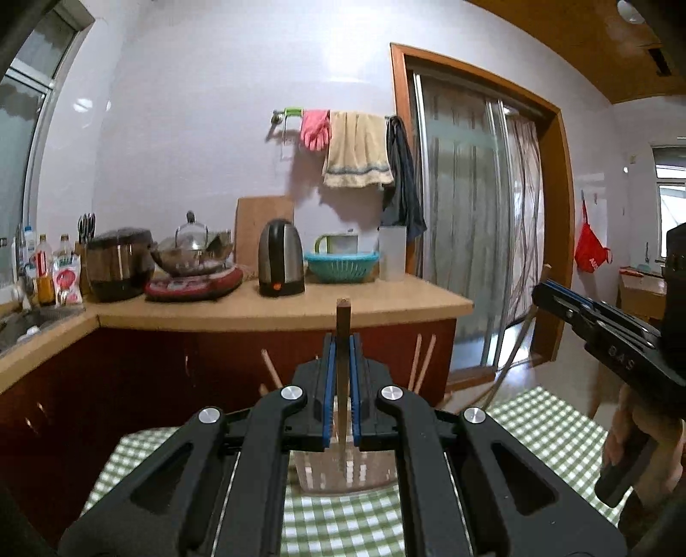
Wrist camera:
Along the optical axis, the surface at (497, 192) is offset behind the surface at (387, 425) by 53.9 inches.
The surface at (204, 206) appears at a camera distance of 41.8 inches.
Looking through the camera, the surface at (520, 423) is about 16.0 inches away.
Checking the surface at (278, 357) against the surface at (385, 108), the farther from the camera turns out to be the surface at (385, 108).
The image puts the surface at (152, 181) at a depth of 39.0 inches.
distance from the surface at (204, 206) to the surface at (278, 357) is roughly 32.3 inches
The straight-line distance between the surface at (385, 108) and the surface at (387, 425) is 54.7 inches.
